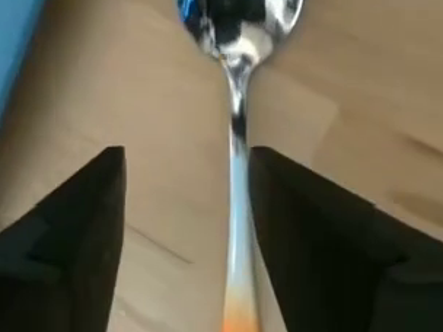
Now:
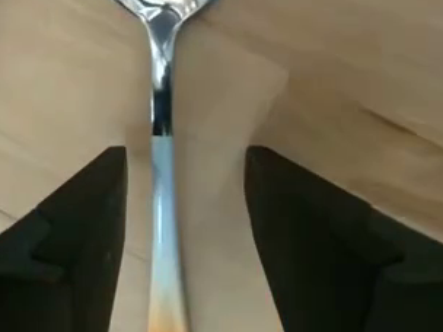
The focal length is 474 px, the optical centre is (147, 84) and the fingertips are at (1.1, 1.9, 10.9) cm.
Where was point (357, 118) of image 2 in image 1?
[400, 144]
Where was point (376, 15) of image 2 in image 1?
[412, 61]
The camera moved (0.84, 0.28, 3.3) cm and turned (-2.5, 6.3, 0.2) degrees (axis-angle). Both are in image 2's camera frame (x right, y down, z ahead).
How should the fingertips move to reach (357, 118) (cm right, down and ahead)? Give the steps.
In image 1: (400, 144)
Lens distortion: small
Without the rotation = (400, 144) rotated by (2.5, -6.3, -0.2) degrees = (336, 120)
Disparity in x = 336 - 357 = -21 px
Pixels from centre = 336 - 147 = 189 px
Depth = (focal length * move right - pixels from centre * move ahead) / disparity = (474 * 0.84 - 189 * 3.3) / (-21) = (398.16 - 623.7) / (-21) = -225.54 / (-21) = 10.7 cm
Right of the camera = (x - centre x) * depth / focal length = (357 - 147) * 10.7 / 474 = 4.7 cm
Down from the camera = (y - centre y) * depth / focal length = (118 - 84) * 10.7 / 474 = 0.8 cm
From the fingertips = (right, down, depth) - fingertips = (4.7, 0.8, 10.7) - (1.1, 1.9, 10.9) = (3.6, -1.1, -0.2) cm
Between the fingers? maybe
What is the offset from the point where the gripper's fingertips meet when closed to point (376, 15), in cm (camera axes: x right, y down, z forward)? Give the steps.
In image 1: (412, 61)
Lens distortion: small
Without the rotation = (412, 61) rotated by (2.5, -6.3, -0.2) degrees = (348, 41)
Disparity in x = 348 - 376 = -28 px
Pixels from centre = 348 - 147 = 201 px
Depth = (focal length * move right - pixels from centre * move ahead) / disparity = (474 * 0.84 - 201 * 3.3) / (-28) = (398.16 - 663.3) / (-28) = -265.14 / (-28) = 9.5 cm
Right of the camera = (x - centre x) * depth / focal length = (376 - 147) * 9.5 / 474 = 4.6 cm
Down from the camera = (y - centre y) * depth / focal length = (15 - 84) * 9.5 / 474 = -1.4 cm
From the fingertips = (right, down, depth) - fingertips = (4.6, -1.4, 9.5) - (1.1, 1.9, 10.9) = (3.5, -3.3, -1.4) cm
Between the fingers? no
